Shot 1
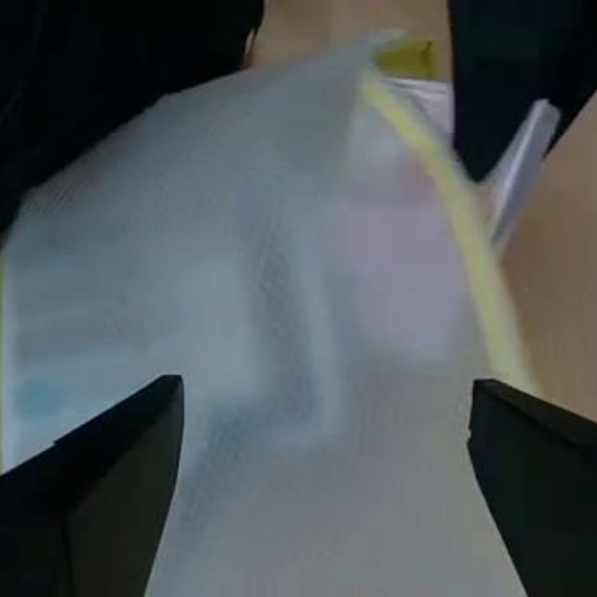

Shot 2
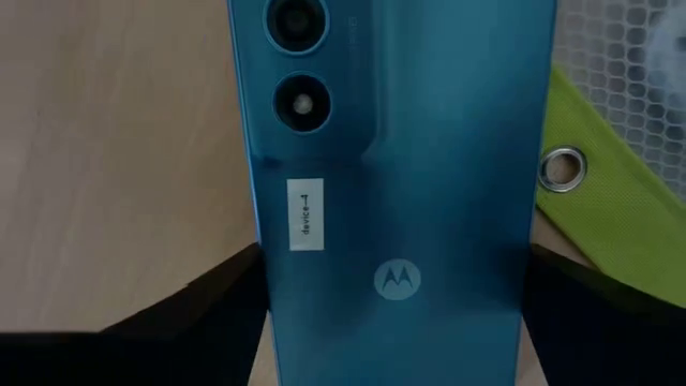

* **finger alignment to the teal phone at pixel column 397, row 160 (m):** 0.00 right and 0.04 up
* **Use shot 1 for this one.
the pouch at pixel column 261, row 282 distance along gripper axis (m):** 0.14
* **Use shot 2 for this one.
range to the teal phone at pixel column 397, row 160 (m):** 0.08
